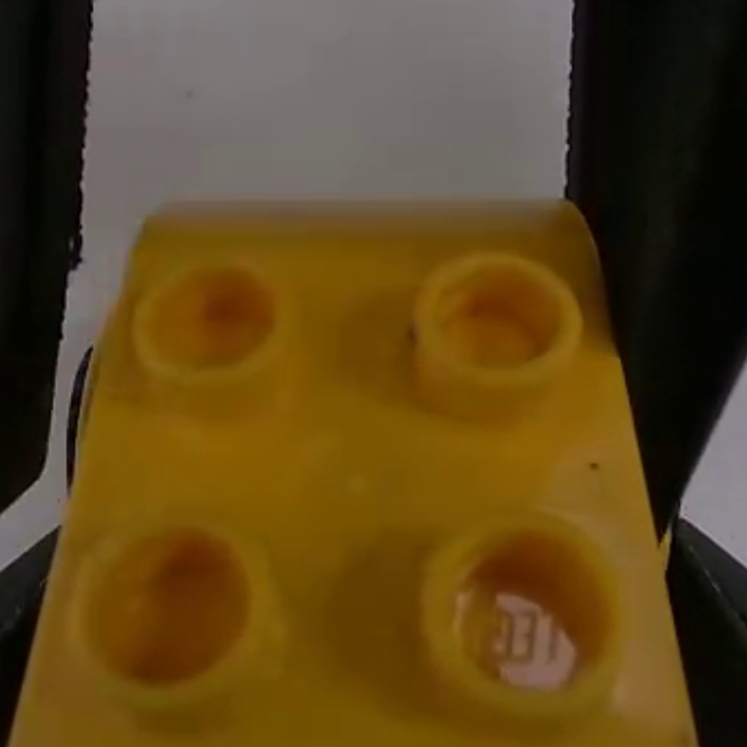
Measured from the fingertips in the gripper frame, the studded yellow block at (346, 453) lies 0.1 inches left, 1.4 inches up and 0.9 inches back.
